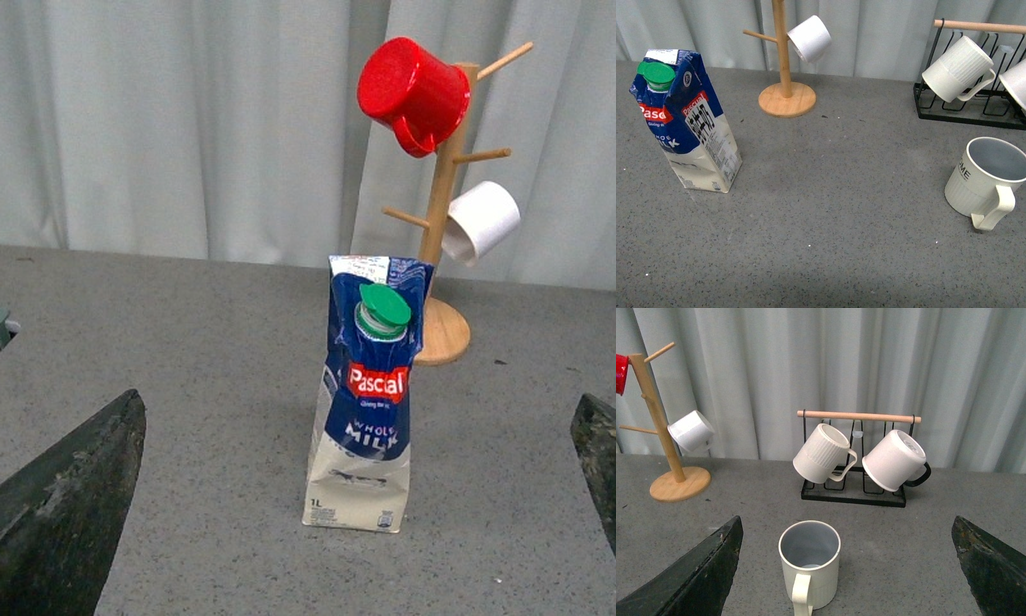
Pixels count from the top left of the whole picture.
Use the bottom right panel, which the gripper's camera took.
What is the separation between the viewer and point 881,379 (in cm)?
61.8

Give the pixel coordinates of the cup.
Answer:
(810, 564)

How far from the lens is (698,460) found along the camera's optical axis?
0.708 m

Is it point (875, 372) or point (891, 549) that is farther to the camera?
point (875, 372)

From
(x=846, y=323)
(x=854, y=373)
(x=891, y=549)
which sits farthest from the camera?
(x=854, y=373)

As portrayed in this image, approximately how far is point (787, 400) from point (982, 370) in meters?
0.457

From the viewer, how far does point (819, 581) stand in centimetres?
31.7

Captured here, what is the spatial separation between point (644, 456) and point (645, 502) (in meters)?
0.234

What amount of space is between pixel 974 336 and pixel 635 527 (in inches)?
30.73

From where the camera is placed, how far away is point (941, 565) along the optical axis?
0.415m

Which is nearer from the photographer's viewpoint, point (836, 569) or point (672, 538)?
point (836, 569)

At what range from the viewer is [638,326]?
1.815ft

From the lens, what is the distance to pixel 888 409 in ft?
2.111

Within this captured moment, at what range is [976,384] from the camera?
0.591 metres

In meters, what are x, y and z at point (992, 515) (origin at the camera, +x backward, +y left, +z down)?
(-0.519, -0.351, 0.104)

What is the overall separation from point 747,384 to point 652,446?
358 mm

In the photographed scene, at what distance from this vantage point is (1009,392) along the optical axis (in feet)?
1.870

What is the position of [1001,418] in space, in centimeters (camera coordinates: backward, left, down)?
(-60.1, -42.8, -11.2)
